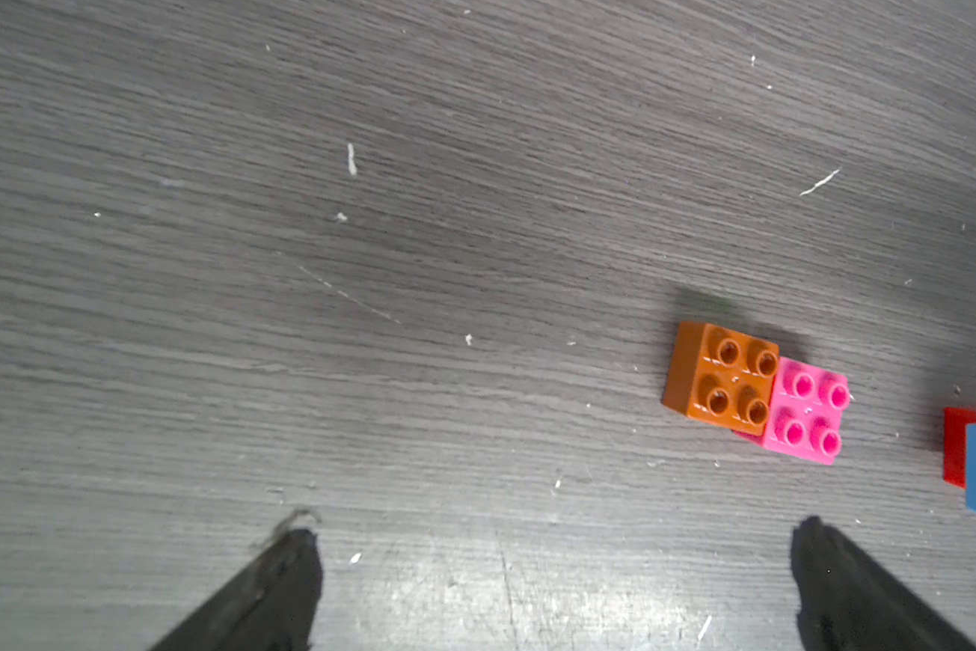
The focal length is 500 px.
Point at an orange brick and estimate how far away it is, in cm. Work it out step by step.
Position in the image: (725, 364)
Opposite edges: (670, 365), (772, 388)
Size in pixels = √((772 − 670)² + (388 − 365)²) = 105 px
Real size ≈ 3.6 cm
Depth = focal length × real size ÷ size in pixels = 500 × 3.6 ÷ 105 = 17.1 cm
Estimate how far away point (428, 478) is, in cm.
16.5
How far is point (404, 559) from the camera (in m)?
0.161
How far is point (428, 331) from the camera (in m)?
0.167
